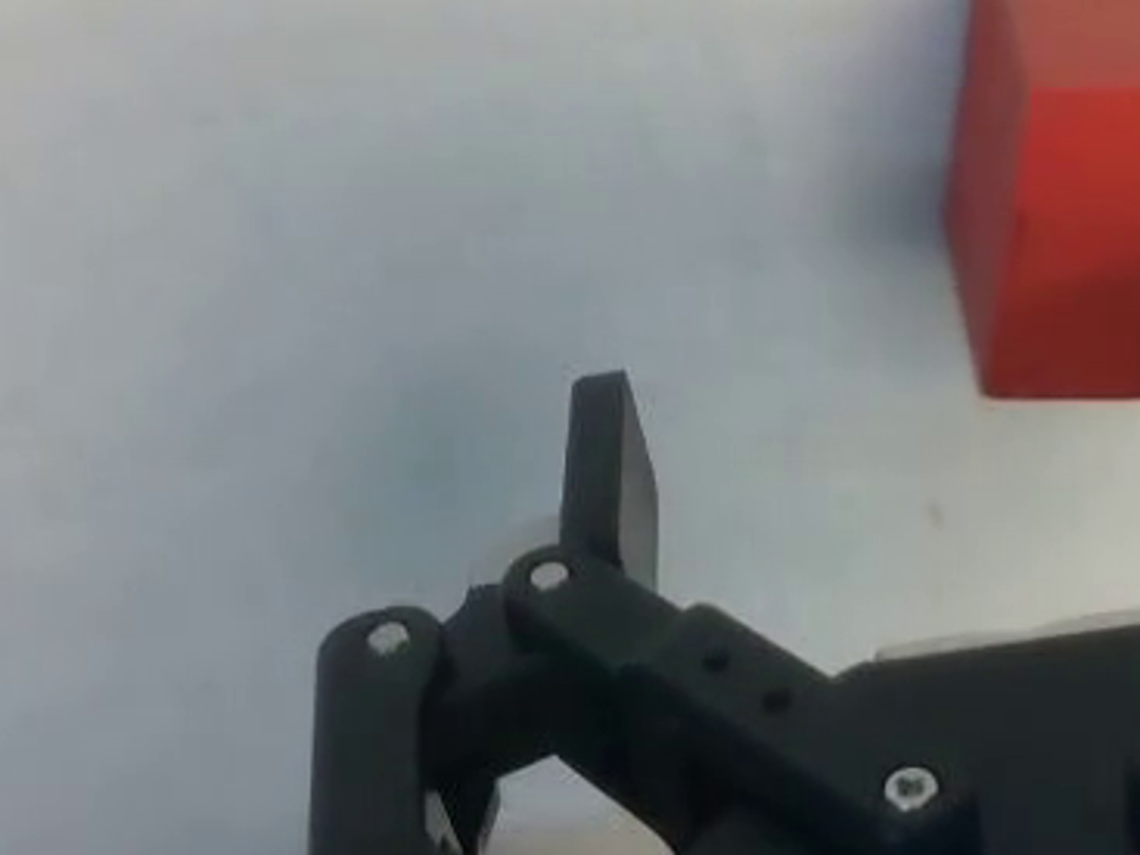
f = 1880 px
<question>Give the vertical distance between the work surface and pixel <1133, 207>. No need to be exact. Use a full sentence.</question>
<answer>Relative to the work surface, the height of pixel <1133, 207> is 0.06 m.</answer>
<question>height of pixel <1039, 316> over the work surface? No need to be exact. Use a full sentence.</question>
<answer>Pixel <1039, 316> is 0.05 m above the work surface.</answer>
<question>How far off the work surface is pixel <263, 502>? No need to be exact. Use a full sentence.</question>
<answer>Relative to the work surface, the height of pixel <263, 502> is 0.00 m.</answer>
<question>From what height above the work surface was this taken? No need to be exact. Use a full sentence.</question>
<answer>The camera is 0.27 m above the work surface.</answer>
